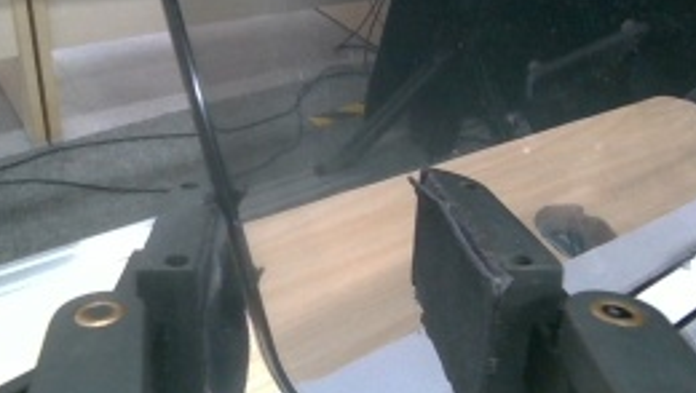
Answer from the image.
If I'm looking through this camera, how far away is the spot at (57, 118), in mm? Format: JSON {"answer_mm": 1278}
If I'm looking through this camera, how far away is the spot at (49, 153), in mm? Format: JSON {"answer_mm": 1276}
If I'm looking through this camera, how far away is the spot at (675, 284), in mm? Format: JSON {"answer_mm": 133}
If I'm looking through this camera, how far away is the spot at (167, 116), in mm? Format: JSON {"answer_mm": 1490}
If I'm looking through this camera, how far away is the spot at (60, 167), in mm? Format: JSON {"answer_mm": 1249}
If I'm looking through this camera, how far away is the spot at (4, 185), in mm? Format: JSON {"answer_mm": 1167}
